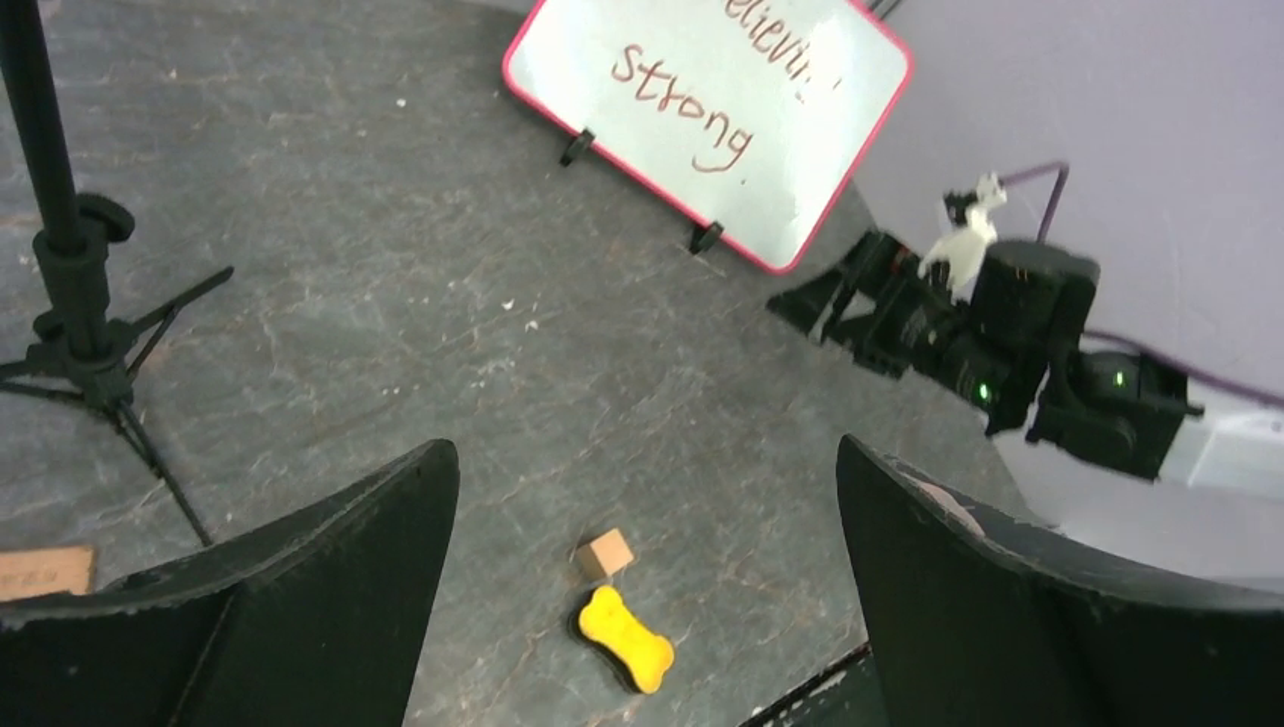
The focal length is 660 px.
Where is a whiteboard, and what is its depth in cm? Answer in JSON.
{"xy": [729, 94], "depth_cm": 64.2}
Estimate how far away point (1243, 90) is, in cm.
63.6
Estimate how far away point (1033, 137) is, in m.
0.785
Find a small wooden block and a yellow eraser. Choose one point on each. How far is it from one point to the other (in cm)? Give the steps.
Small wooden block: pixel (603, 556), depth ≈ 43.7 cm
Yellow eraser: pixel (612, 627), depth ≈ 42.4 cm
Difference in the image plane ≈ 4.3 cm
Depth difference = 43.7 - 42.4 = 1.3 cm
Straight-line distance = √(difference in the image plane² + depth difference²) = √(4.3² + 1.3²) = 4.5 cm
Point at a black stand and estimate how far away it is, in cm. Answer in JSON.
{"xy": [77, 355], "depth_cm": 28.5}
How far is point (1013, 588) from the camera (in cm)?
7.5
